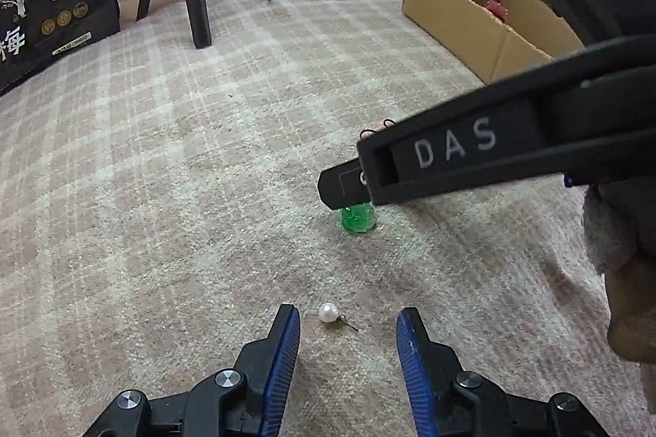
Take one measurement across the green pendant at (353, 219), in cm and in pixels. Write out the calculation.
True span ~ 1.8 cm
Opposite edges: (341, 222), (375, 215)
Span in pixels = sqrt((375 - 341)**2 + (222 - 215)**2) = 35 px
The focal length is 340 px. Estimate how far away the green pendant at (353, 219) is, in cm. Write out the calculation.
Depth = focal length * true span / span in pixels = 340 * 1.8 / 35 = 17.5 cm
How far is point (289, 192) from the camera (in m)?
0.170
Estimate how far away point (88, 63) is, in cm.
21.6
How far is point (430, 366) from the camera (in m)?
0.082
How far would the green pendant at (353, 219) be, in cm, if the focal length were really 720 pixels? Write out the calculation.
Depth = focal length * true span / span in pixels = 720 * 1.8 / 35 = 37.0 cm
